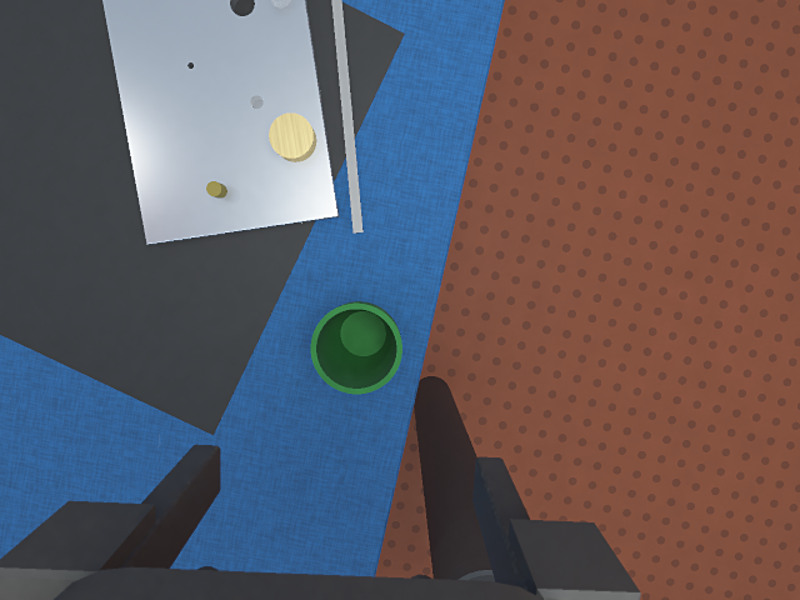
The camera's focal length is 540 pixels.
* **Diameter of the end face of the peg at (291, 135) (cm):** 3.6 cm
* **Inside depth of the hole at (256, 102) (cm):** 1.1 cm
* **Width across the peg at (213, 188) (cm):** 1.2 cm
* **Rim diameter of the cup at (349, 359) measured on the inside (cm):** 6.0 cm
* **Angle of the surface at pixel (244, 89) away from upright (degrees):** 90 degrees
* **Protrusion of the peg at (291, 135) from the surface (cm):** 1.8 cm
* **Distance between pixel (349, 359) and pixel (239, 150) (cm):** 20.1 cm
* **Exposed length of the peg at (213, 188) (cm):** 1.5 cm
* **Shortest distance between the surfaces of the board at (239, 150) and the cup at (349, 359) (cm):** 7.7 cm
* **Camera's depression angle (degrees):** 86 degrees
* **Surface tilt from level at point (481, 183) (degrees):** 0 degrees
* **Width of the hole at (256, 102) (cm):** 1.1 cm
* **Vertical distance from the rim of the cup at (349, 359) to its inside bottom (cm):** 8.0 cm
